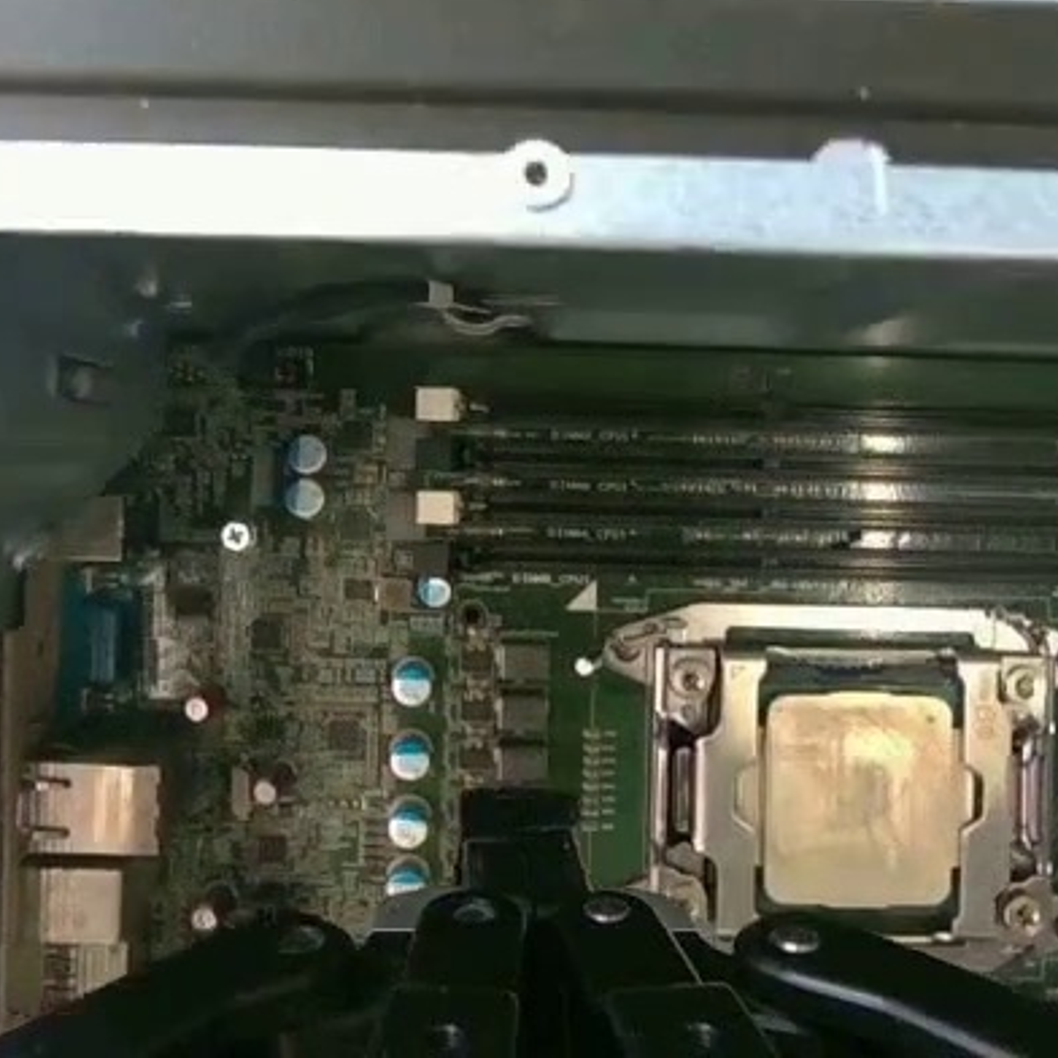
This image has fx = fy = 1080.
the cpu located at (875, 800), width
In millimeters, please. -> Approximately 41mm.
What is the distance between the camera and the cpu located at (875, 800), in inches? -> Approximately 8.5in.
